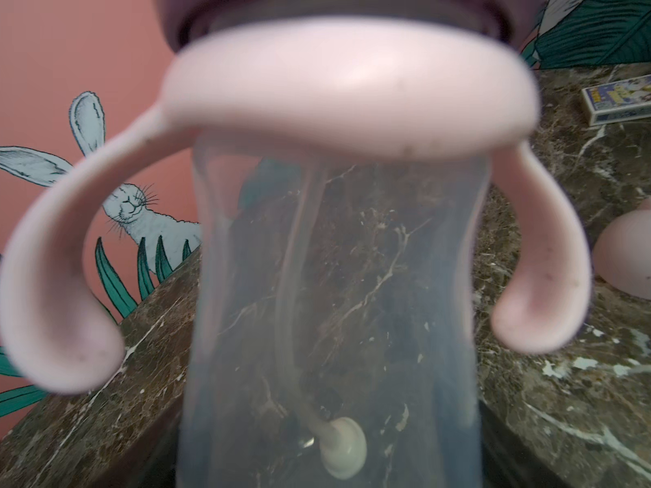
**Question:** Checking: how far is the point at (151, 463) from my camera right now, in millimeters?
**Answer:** The z-distance from the camera to the point at (151, 463) is 63 millimeters.

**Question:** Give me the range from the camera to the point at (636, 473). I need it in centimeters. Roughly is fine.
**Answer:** The depth of the point at (636, 473) is 18 centimeters.

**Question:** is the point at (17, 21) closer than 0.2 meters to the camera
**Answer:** No

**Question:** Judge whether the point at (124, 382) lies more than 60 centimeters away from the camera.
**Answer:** No

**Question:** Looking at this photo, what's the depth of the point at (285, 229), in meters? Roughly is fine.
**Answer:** Looking through the camera, the point at (285, 229) is about 0.06 meters away.

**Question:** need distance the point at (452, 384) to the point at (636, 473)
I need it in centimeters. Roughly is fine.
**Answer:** The direct distance between the point at (452, 384) and the point at (636, 473) works out to 22 centimeters.

